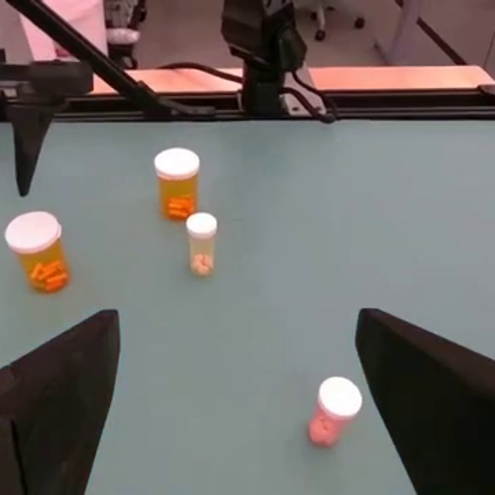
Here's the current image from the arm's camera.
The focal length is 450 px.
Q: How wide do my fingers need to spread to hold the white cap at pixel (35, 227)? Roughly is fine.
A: around 4 cm
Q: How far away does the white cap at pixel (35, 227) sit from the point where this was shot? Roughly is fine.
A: around 38 cm
